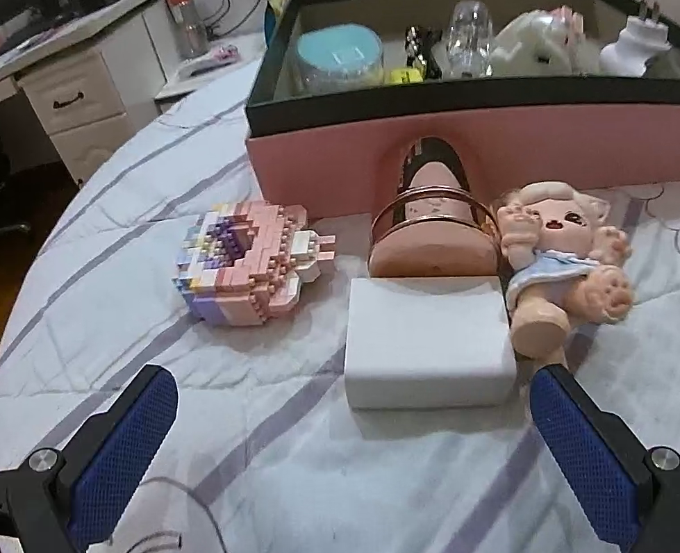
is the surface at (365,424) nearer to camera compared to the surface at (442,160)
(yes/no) yes
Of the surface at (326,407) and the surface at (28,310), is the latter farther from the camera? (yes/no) yes
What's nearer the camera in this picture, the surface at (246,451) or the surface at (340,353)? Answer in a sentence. When the surface at (246,451) and the surface at (340,353) are compared by distance to the camera, the closer is the surface at (246,451).
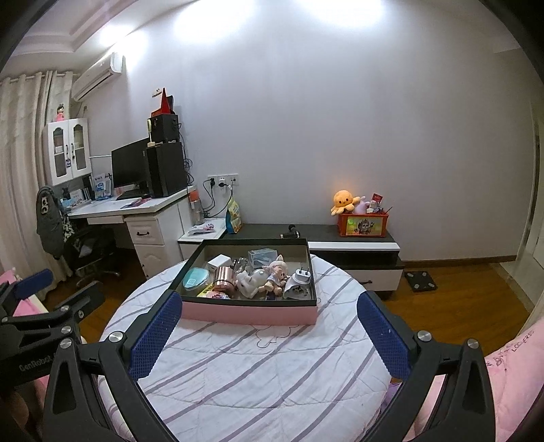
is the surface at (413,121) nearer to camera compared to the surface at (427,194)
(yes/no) yes
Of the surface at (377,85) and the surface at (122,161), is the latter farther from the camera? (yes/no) yes
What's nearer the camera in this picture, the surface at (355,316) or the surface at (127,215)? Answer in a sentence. When the surface at (355,316) and the surface at (127,215) are compared by distance to the camera, the closer is the surface at (355,316).
